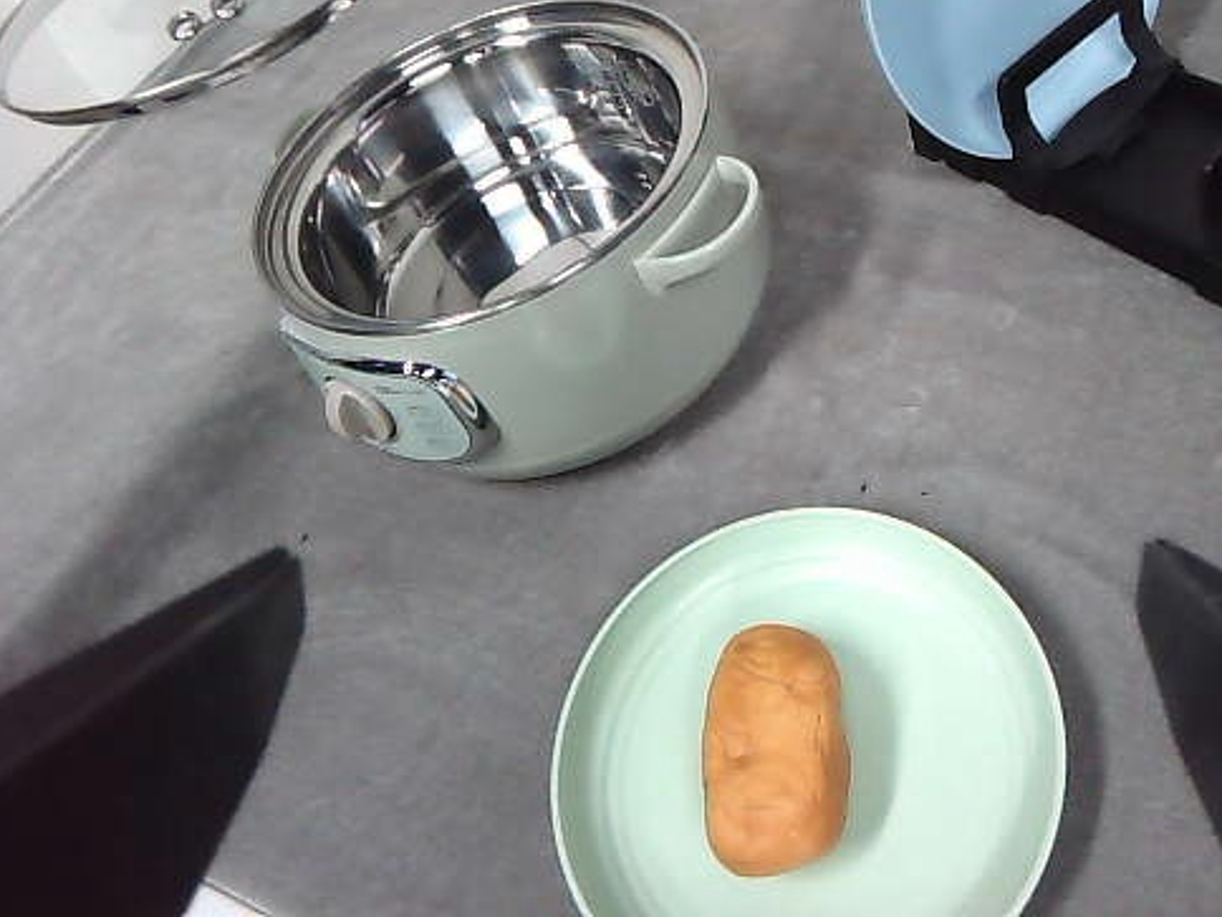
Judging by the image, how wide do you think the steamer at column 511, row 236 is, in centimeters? 21.9 centimeters
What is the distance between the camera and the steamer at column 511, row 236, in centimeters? 65.5 centimeters
